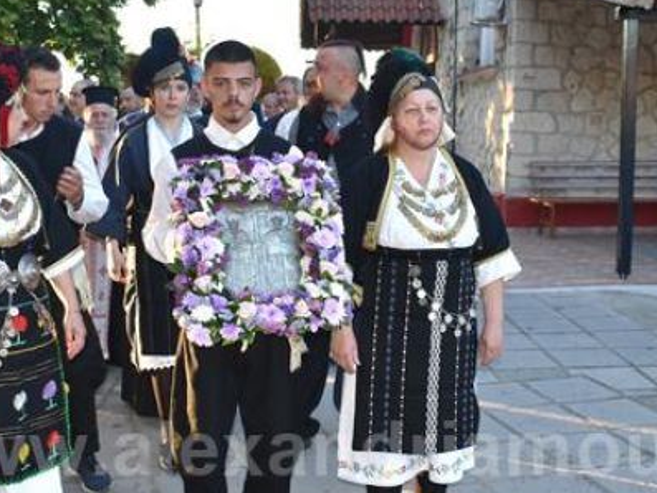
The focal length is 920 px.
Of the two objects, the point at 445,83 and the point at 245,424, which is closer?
the point at 245,424

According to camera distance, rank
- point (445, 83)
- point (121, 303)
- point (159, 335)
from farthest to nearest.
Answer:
point (445, 83)
point (121, 303)
point (159, 335)

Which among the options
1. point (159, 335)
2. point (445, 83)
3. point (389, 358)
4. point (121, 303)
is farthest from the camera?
point (445, 83)

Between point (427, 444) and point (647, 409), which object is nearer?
point (427, 444)

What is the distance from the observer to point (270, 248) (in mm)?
3280

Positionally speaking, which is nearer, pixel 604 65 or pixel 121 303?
pixel 121 303

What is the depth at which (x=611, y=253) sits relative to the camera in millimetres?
10717

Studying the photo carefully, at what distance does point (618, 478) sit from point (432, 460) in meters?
1.45

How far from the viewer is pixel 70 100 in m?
9.69

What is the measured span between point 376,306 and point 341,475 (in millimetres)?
651

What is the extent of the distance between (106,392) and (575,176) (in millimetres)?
8182

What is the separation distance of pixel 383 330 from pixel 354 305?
140mm

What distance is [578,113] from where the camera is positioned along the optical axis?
40.3ft

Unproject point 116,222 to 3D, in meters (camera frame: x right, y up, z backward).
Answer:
(-1.08, 0.12, -4.64)

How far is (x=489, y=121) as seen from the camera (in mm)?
13555

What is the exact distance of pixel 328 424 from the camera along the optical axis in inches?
208

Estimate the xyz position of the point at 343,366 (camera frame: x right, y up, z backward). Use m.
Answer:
(0.05, -0.44, -3.41)

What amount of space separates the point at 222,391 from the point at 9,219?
989 mm

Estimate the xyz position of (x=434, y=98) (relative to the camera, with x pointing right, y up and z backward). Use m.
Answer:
(0.39, 0.55, -3.39)

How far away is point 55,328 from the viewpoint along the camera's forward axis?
3.36 metres

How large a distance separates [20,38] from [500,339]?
50.1 ft

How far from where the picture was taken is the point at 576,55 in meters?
12.2

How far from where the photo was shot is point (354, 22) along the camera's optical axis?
50.7ft
